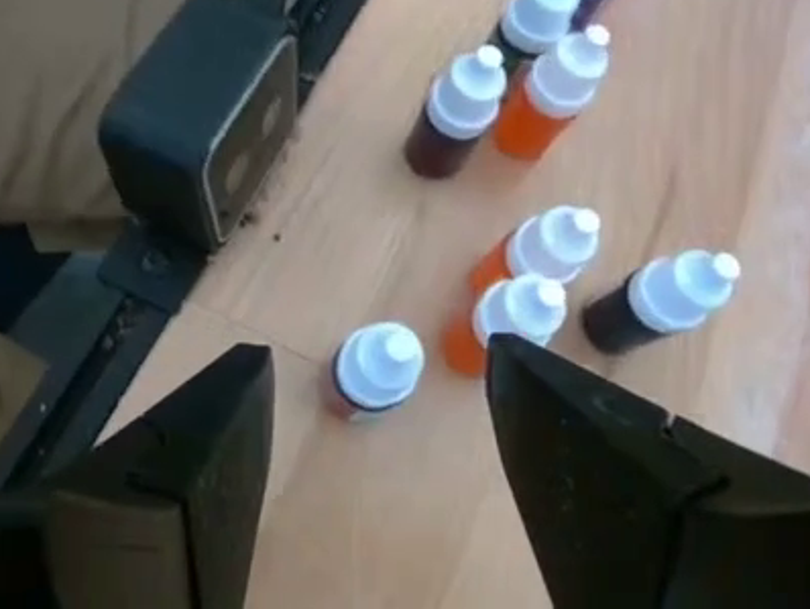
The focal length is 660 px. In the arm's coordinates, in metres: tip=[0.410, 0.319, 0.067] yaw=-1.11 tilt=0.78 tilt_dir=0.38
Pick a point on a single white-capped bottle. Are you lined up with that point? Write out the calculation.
Single white-capped bottle: pixel (377, 369)
Going straight down, the gripper lands at: (356, 398)
Gap right in the picture ≈ 0.004 m
Gap up in the picture ≈ 0.005 m
Picture right, in the arm's axes = (cos(yaw), sin(yaw)) = (cos(-1.11), sin(-1.11)) = (0.445, -0.896)
Picture up, in the arm's axes = (-sin(yaw), cos(yaw)) = (0.896, 0.445)
Move = gap right · picture right + gap up · picture up = 0.004 · (0.445, -0.896) + 0.005 · (0.896, 0.445) = (0.006, -0.001) m
Goal = tip + move = (0.410, 0.319) + (0.006, -0.001) = (0.416, 0.318) m
Length of the move = √(0.006² + (-0.001)²) = 0.006 m
Lined up (within 0.02 m)? 0.006 < 0.02, so yes
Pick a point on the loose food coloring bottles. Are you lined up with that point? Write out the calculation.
Loose food coloring bottles: pixel (554, 243)
Going straight down, the gripper lands at: (356, 398)
Gap right in the picture ≈ 0.045 m
Gap up in the picture ≈ 0.034 m
Picture right, in the arm's axes = (cos(yaw), sin(yaw)) = (cos(-1.11), sin(-1.11)) = (0.445, -0.896)
Picture up, in the arm's axes = (-sin(yaw), cos(yaw)) = (0.896, 0.445)
Move = gap right · picture right + gap up · picture up = 0.045 · (0.445, -0.896) + 0.034 · (0.896, 0.445) = (0.050, -0.025) m
Goal = tip + move = (0.410, 0.319) + (0.050, -0.025) = (0.460, 0.294) m
Length of the move = √(0.050² + (-0.025)²) = 0.056 m
Lined up (within 0.02 m)? 0.056 ≥ 0.02, so no
